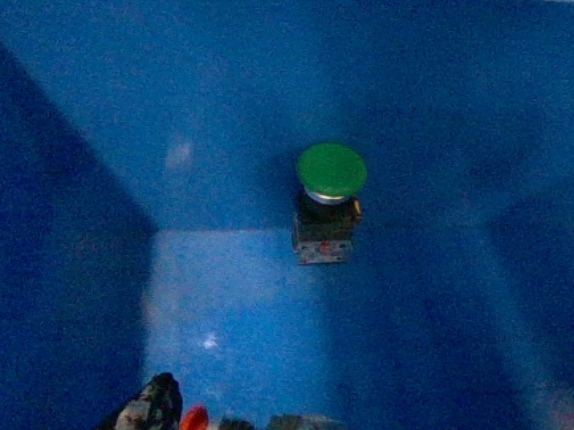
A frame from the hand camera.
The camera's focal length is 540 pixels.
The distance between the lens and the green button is 29 cm.
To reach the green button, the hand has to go left.
